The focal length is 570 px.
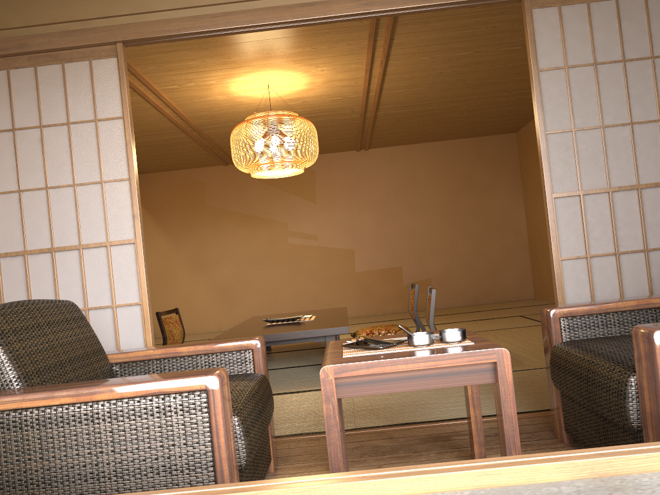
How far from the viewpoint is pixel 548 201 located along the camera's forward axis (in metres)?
2.64

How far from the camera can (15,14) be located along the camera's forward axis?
2770mm

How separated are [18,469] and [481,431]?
4.86 feet

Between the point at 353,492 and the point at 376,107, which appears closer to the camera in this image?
the point at 353,492

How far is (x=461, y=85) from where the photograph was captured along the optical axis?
231 inches

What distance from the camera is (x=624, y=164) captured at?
11.3 feet

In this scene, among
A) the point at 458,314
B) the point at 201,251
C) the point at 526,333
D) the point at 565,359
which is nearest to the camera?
the point at 565,359

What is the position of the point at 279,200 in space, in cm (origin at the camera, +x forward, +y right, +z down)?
(863, -76, -88)

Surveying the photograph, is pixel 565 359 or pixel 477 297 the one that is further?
pixel 477 297

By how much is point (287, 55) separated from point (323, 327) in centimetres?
219

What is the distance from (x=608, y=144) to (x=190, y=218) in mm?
6590

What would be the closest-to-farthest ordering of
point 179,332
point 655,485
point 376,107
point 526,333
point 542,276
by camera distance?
point 655,485 < point 526,333 < point 179,332 < point 376,107 < point 542,276

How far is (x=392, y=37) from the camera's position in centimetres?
442

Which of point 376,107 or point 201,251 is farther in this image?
point 201,251

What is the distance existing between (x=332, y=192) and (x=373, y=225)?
2.58 ft

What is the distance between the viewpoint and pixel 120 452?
1.50 metres

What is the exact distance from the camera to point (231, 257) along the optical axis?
8639 mm

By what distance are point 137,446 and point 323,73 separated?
4184 mm

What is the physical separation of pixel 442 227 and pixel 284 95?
3829 mm

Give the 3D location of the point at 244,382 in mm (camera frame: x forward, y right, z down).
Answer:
(1989, -297, 430)

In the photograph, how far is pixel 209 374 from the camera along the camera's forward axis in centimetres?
151

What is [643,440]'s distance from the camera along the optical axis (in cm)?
159

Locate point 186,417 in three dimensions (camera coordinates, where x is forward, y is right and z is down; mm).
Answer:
(1498, -376, 417)
